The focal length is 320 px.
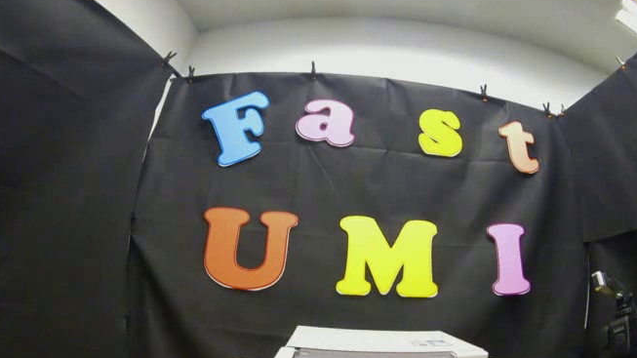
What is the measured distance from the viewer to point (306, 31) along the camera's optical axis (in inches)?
78.53

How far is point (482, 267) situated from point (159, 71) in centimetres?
154.8

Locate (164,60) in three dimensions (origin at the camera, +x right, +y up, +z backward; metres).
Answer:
(-0.657, 0.643, -1.193)

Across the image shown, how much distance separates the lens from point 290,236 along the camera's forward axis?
3.373 ft

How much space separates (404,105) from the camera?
1.303 m

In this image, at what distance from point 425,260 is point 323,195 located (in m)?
0.443

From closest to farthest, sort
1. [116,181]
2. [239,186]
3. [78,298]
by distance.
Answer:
1. [78,298]
2. [116,181]
3. [239,186]

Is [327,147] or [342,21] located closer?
[327,147]

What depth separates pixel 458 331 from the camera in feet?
2.803

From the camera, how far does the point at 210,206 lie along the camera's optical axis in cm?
105.4

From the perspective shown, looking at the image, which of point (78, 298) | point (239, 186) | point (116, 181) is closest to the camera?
point (78, 298)

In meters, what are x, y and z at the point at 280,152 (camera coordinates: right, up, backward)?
(-0.142, 0.117, -1.183)

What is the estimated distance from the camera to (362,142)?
3.968 ft

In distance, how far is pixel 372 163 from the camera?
1.170 meters

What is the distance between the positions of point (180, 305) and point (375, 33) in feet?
6.887

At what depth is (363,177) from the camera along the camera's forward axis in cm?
114.5

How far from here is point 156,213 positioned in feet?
3.197

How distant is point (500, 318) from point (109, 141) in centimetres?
154.1

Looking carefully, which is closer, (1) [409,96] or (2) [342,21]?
(1) [409,96]

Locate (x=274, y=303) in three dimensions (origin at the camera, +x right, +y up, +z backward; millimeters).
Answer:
(-139, -447, -909)

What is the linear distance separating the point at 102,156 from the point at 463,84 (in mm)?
1633

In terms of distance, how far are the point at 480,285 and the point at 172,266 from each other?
1.066 metres

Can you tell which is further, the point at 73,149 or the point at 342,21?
the point at 342,21
